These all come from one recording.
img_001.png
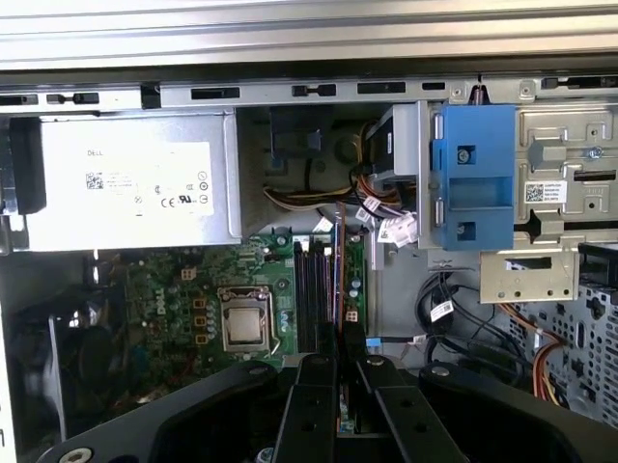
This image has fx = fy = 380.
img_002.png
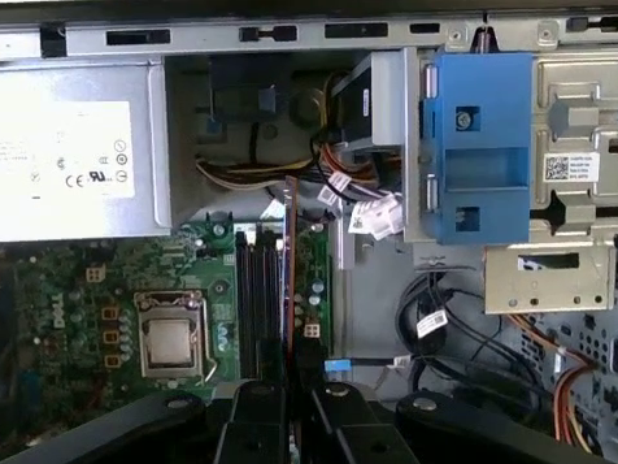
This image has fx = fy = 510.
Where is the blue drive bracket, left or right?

Right.

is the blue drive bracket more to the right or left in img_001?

Right.

